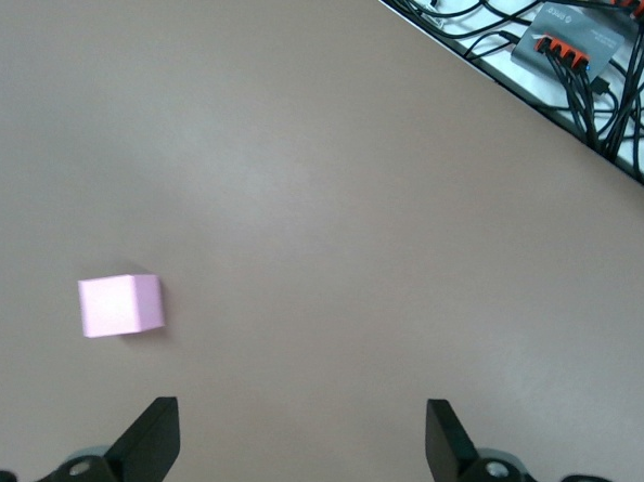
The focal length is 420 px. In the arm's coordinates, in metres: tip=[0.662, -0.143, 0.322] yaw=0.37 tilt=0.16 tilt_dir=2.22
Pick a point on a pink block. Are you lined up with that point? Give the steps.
Pink block: pixel (119, 303)
Going straight down, the gripper lands at: (333, 335)
Gap right in the image: about -0.226 m
Gap up in the image: about 0.042 m
Image right, in the arm's axes = (cos(yaw), sin(yaw)) = (cos(0.37), sin(0.37)) = (0.932, 0.362)
Image up, in the arm's axes = (-sin(yaw), cos(yaw)) = (-0.362, 0.932)
Move = gap right * image right + gap up * image up = -0.226 * (0.932, 0.362) + 0.042 * (-0.362, 0.932) = (-0.226, -0.043) m
New position = tip + move = (0.662, -0.143) + (-0.226, -0.043) = (0.436, -0.186) m
Length of the move = sqrt((-0.226)^2 + (-0.043)^2) = 0.230 m
Lined up (within 0.02 m)? 0.230 >= 0.02, so no
